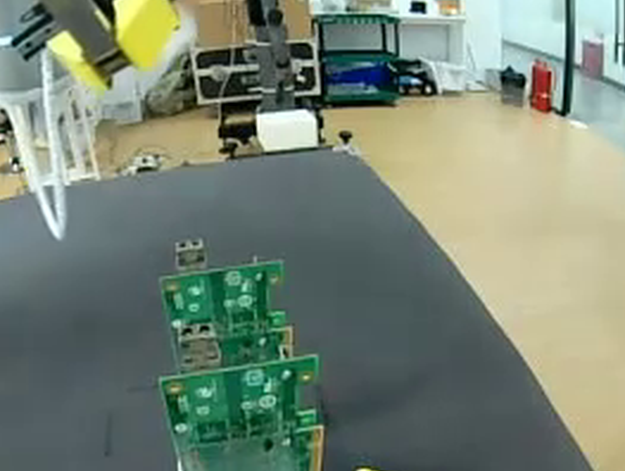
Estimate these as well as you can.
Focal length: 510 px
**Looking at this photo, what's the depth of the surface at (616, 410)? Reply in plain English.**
Roughly 1.24 m.

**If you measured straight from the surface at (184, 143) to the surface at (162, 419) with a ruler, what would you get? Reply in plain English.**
It comes to 2.98 m.

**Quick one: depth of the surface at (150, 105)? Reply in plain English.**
The surface at (150, 105) sits about 3.79 m away.

